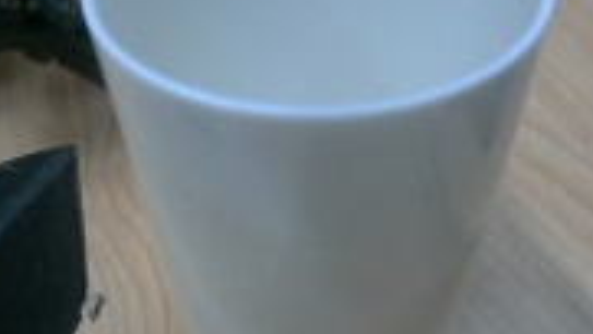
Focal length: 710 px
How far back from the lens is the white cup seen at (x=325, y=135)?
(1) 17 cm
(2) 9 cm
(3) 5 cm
2

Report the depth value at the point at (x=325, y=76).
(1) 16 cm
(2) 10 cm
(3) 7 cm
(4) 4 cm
1

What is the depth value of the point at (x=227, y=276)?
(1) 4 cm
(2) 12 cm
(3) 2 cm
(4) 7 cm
2

